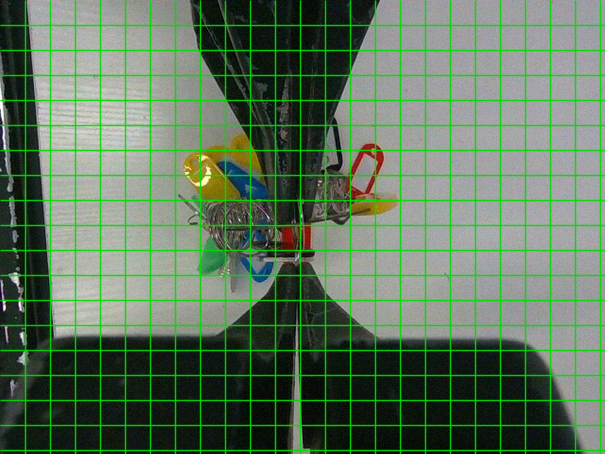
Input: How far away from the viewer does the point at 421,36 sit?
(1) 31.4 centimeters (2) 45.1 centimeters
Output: 1
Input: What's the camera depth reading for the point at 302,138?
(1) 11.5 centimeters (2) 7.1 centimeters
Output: 1
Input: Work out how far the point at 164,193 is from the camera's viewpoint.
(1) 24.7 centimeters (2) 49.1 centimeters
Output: 1
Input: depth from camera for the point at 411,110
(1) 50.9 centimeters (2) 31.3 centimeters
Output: 2
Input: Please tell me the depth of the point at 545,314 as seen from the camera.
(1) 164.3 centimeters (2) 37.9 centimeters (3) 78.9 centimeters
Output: 2
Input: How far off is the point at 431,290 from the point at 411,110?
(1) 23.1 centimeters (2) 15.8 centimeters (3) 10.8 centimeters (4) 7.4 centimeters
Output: 2
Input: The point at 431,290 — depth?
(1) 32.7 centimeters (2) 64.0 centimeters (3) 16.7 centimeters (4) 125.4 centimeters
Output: 1
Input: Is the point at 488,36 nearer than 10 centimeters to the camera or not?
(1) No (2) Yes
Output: 1
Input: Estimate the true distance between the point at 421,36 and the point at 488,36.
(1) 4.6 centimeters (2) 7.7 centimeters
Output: 2
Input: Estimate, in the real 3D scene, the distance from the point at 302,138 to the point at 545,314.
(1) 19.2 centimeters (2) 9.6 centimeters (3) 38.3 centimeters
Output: 3
